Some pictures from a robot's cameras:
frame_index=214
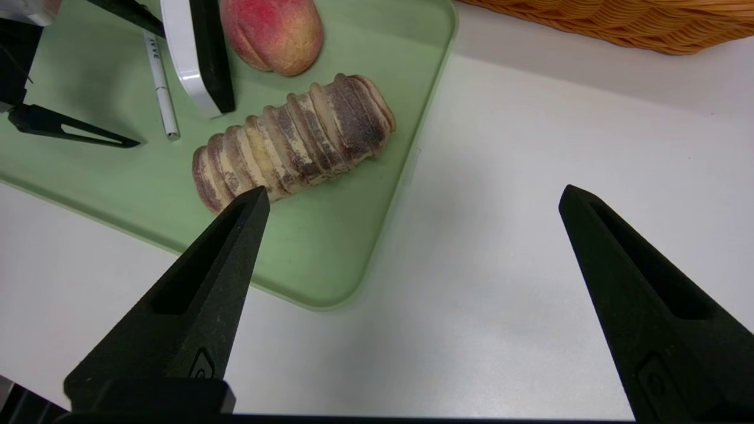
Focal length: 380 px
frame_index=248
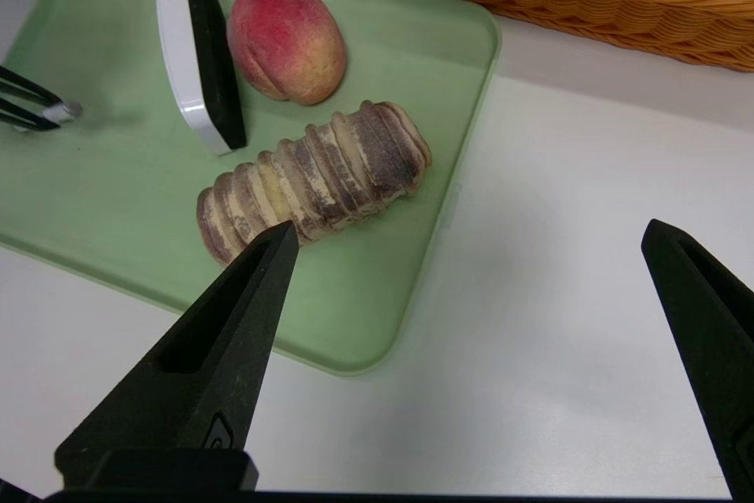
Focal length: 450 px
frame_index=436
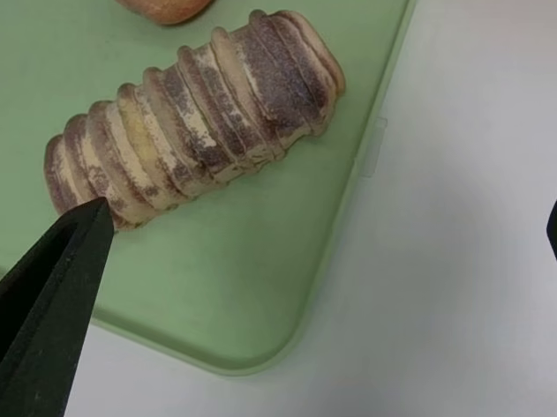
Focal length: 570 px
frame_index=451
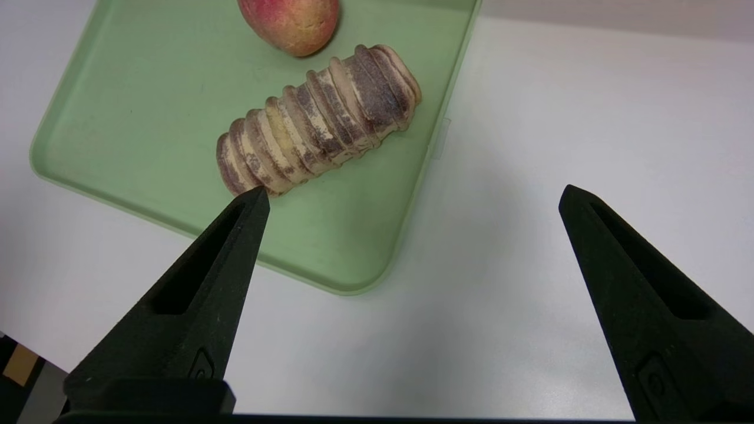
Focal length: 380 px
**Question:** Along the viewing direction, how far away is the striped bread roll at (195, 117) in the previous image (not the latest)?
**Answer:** 25.7 cm

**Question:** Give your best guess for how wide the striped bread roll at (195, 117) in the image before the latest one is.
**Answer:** 6.2 cm

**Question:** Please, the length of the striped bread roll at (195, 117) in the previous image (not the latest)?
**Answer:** 14.8 cm

